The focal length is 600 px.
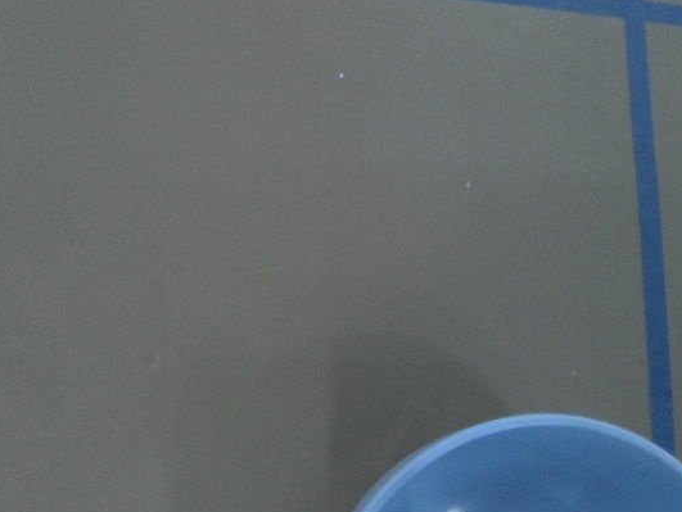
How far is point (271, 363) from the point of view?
0.704ft

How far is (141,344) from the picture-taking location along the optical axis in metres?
0.208

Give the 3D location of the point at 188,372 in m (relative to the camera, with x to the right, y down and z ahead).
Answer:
(-0.054, 0.041, 0.209)

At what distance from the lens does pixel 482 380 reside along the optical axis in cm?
22.8

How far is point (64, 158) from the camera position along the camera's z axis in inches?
8.43

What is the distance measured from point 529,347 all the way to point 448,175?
7.5 centimetres

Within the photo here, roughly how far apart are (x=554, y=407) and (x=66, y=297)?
0.186 m

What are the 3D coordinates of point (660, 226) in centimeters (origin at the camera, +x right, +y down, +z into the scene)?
(13.3, -1.2, 25.3)

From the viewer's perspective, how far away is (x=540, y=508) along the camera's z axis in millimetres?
206

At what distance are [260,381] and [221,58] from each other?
0.407 feet

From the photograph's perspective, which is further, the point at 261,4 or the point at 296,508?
the point at 261,4

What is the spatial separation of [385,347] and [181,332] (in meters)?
0.075

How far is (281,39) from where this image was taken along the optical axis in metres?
0.237

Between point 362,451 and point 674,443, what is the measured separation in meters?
0.127

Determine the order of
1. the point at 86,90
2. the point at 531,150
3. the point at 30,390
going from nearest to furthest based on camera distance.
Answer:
the point at 30,390
the point at 86,90
the point at 531,150

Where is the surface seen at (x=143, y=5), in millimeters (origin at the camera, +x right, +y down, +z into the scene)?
(-76, -96, 229)

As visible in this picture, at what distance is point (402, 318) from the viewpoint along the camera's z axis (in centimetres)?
22.6

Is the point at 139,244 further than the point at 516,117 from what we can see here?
No

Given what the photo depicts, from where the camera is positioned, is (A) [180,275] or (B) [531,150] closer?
(A) [180,275]

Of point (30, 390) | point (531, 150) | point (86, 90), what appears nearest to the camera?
point (30, 390)

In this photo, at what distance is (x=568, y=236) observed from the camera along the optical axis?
245 mm

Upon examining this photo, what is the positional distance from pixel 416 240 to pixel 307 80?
0.250ft

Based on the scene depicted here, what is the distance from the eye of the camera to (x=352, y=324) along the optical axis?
22.2cm
